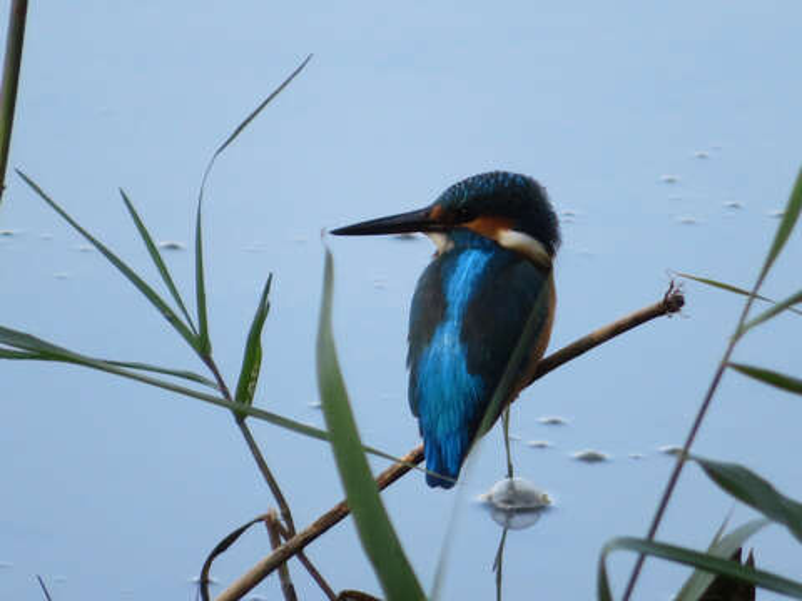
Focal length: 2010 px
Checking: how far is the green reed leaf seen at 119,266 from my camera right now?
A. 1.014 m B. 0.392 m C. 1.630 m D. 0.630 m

D. 0.630 m

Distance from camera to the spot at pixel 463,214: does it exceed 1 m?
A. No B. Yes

A. No

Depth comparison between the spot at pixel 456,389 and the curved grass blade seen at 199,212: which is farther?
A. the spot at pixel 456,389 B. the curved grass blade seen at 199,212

A. the spot at pixel 456,389

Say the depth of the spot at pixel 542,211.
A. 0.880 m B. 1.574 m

A. 0.880 m

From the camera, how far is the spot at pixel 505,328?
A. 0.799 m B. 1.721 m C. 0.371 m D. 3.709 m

A. 0.799 m

